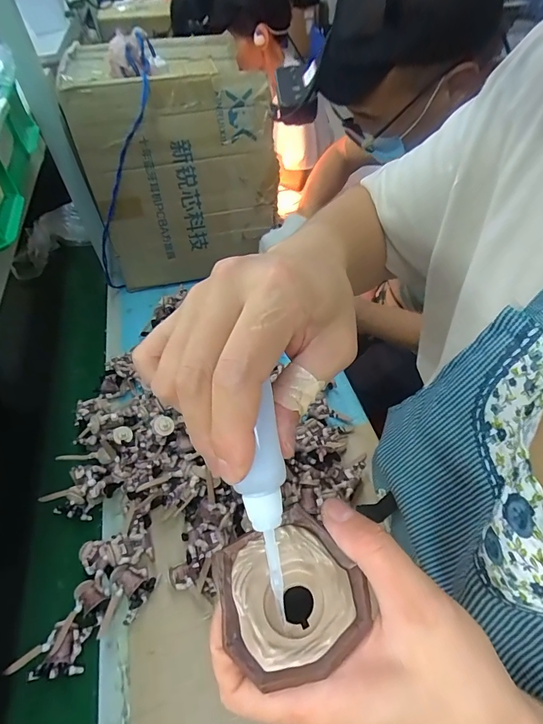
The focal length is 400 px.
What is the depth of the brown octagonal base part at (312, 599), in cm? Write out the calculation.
Edge pixels: (231, 544), (335, 670)
Real size: about 7.2 cm
Apparent size = sqrt((335 - 231)^2 + (670 - 544)^2) = 163 px
Depth = focal length * real size / apparent size = 400 * 7.2 / 163 = 17.7 cm
